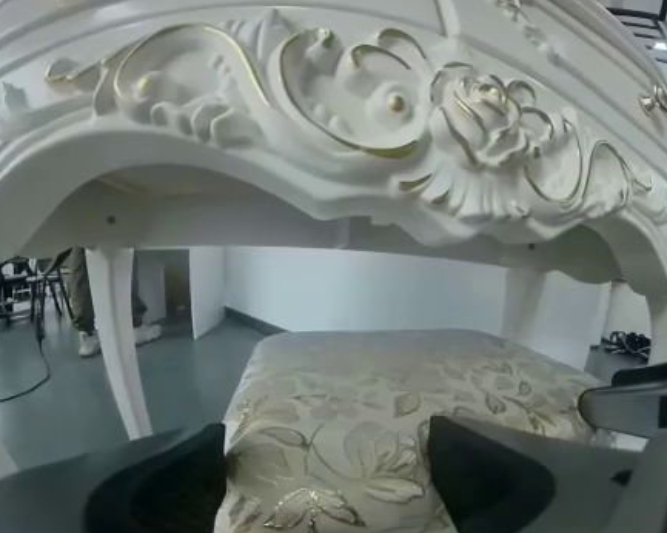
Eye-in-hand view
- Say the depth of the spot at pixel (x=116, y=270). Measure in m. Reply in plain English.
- The spot at pixel (x=116, y=270) lies at roughly 0.358 meters from the camera.
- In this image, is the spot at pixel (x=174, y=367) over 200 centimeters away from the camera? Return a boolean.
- false
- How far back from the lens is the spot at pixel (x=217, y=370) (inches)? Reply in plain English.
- The spot at pixel (x=217, y=370) lies at roughly 37.4 inches from the camera.
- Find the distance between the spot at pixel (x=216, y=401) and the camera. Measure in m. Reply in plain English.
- Measured from the camera, the spot at pixel (x=216, y=401) is 0.708 meters away.
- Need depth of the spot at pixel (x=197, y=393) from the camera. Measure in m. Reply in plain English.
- The depth of the spot at pixel (x=197, y=393) is 0.737 meters.
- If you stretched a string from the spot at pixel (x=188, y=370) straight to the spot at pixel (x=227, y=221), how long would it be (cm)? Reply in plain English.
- distance from the spot at pixel (x=188, y=370) to the spot at pixel (x=227, y=221) is roughly 94.5 centimeters
